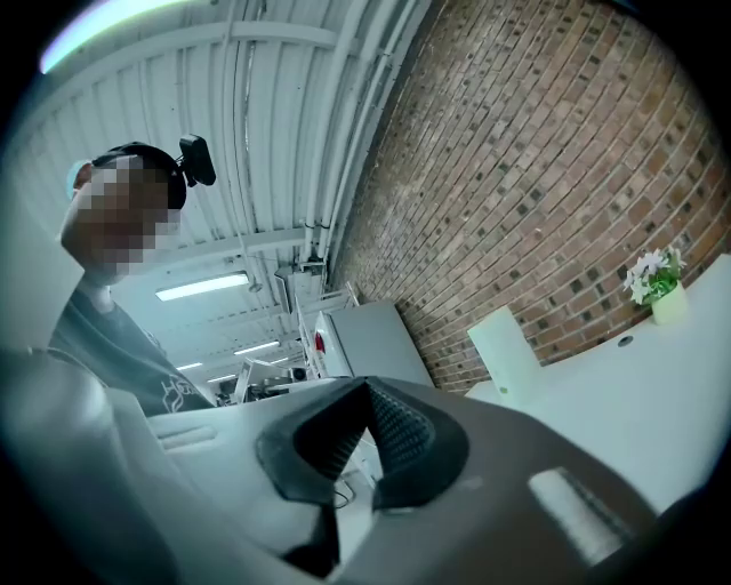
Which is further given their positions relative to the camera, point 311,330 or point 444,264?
point 311,330

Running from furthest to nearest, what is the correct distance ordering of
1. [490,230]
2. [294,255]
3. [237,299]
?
[237,299], [294,255], [490,230]

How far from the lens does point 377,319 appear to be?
1189mm

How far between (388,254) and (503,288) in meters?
0.852

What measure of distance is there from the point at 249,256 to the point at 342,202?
144.3 centimetres

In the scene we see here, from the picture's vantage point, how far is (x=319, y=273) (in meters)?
2.517

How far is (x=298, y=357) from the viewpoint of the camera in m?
4.303

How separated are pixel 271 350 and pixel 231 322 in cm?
149.0

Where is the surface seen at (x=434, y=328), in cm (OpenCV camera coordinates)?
(46.2, 23.2, 107.1)

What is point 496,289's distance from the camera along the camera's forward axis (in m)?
0.679

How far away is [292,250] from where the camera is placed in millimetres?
2384

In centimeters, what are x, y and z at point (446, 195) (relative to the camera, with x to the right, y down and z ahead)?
(43.0, -50.8, 78.6)

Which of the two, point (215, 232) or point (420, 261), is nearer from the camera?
point (420, 261)

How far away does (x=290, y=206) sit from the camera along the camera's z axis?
1763 millimetres

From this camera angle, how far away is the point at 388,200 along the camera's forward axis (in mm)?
1177

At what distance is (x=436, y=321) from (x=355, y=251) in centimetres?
113.3

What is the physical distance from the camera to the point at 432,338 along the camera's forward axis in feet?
3.627

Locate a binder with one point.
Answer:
(511, 349)
